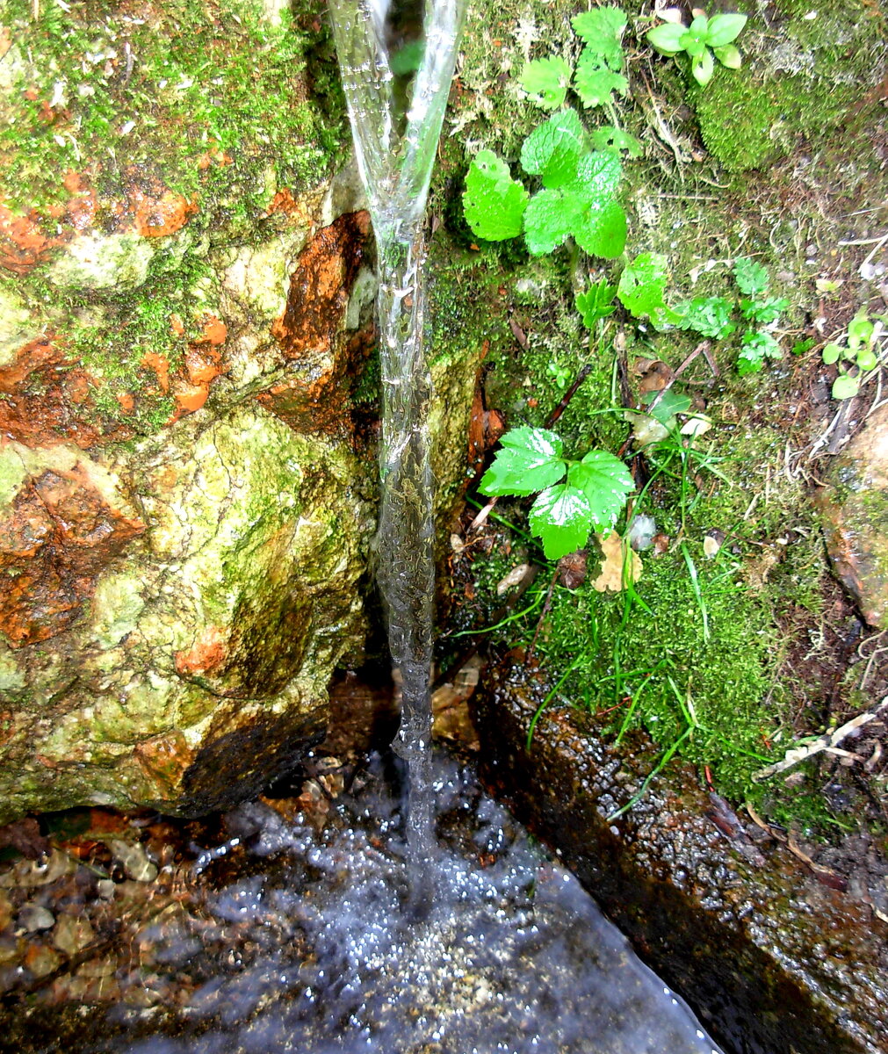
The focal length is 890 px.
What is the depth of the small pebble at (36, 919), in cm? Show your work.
Edges: (17, 919), (55, 919)
Physical span ≈ 2.0 cm
Apparent span = 55 − 17 = 38 px
Distance = focal length × physical span ÷ apparent span = 890 × 2.0 ÷ 38 = 46.8 cm
